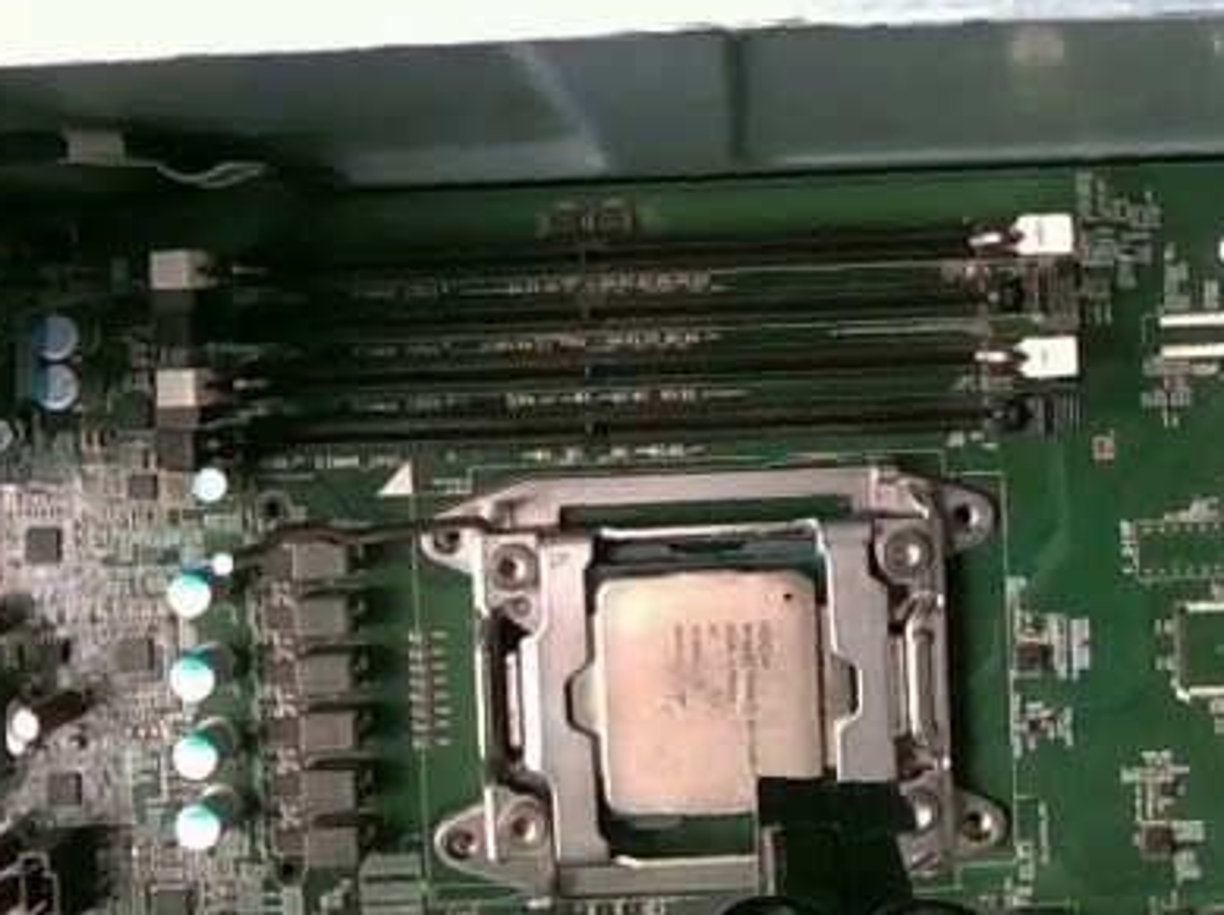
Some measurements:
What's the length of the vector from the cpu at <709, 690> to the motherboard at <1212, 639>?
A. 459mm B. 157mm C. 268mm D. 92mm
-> D. 92mm
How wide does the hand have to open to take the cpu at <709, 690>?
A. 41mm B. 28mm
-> A. 41mm
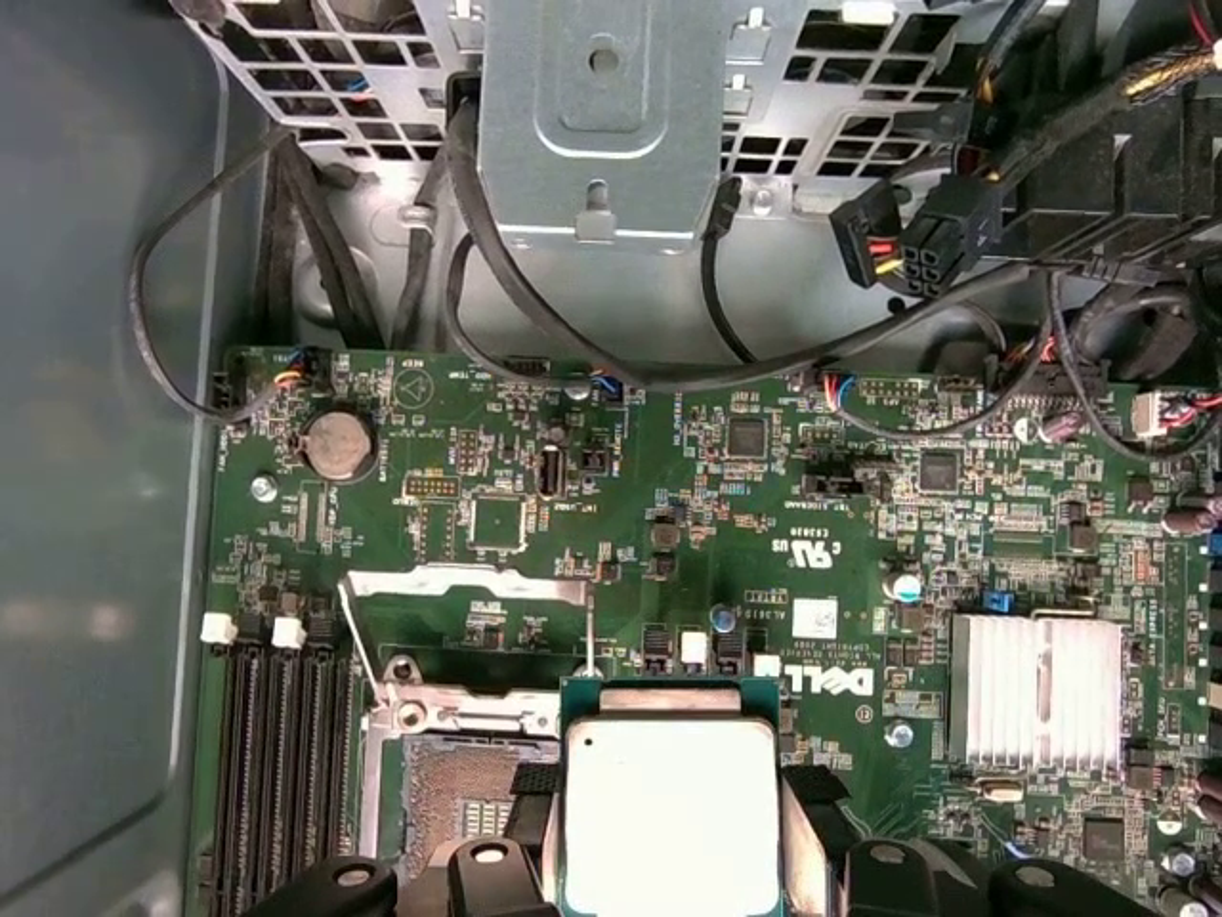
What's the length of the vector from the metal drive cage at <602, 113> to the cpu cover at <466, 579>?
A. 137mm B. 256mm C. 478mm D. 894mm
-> A. 137mm
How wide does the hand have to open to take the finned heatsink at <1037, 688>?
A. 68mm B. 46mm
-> B. 46mm
